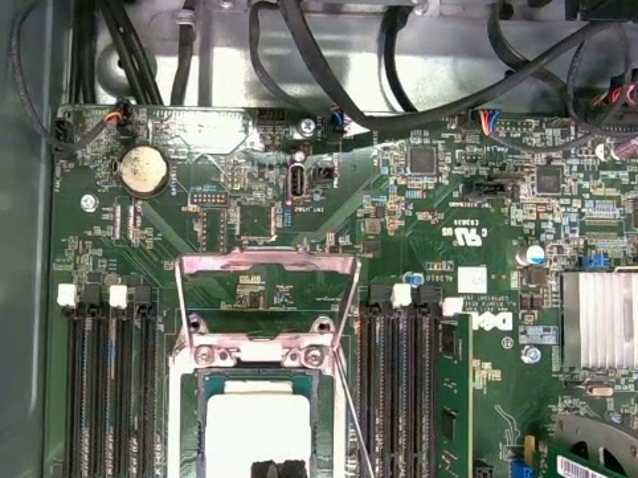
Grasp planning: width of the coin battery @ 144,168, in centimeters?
2.2 centimeters
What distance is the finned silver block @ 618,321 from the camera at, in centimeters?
22.4 centimeters
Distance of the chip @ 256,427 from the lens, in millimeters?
218 millimeters
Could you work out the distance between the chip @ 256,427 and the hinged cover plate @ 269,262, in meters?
0.070 meters
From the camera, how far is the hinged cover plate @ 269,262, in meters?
0.230 meters
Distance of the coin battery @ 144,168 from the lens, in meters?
0.225 meters
